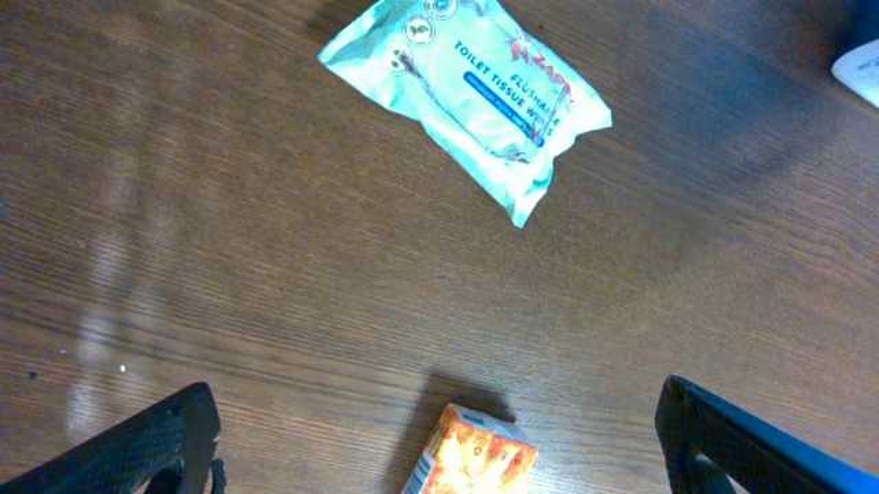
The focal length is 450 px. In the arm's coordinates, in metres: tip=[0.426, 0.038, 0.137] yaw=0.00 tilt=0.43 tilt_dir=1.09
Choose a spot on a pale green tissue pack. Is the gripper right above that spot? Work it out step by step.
Pale green tissue pack: pixel (441, 56)
Where the gripper would land: (383, 289)
Gap right in the picture ~ 0.023 m
Gap up in the picture ~ 0.109 m
Picture right, in the arm's axes = (cos(yaw), sin(yaw)) = (cos(0.00), sin(0.00)) = (1.000, 0.000)
Picture up, in the arm's axes = (-sin(yaw), cos(yaw)) = (0.000, 1.000)
Move = gap right * picture right + gap up * picture up = 0.023 * (1.000, 0.000) + 0.109 * (0.000, 1.000) = (0.023, 0.109) m
Goal = tip + move = (0.426, 0.038) + (0.023, 0.109) = (0.449, 0.147) m
Length of the move = sqrt(0.023**2 + 0.109**2) = 0.111 m
Lined up (within 0.02 m)? 0.111 >= 0.02, so no
